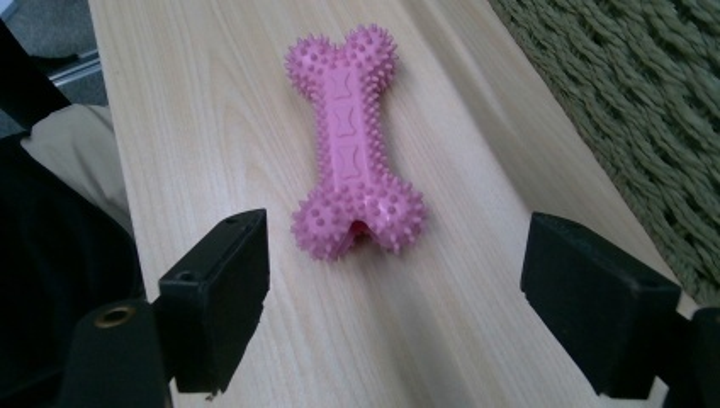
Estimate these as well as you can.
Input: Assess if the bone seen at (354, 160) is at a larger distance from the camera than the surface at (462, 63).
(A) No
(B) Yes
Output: A
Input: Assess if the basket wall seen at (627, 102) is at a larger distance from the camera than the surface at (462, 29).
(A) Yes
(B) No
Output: B
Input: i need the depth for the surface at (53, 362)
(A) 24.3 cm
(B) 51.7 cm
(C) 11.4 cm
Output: A
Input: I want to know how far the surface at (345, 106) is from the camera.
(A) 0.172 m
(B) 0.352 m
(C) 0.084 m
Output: A
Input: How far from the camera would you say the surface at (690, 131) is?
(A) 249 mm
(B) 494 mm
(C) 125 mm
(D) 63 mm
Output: C
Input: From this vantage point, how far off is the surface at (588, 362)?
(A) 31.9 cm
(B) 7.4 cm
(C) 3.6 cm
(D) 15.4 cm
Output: B
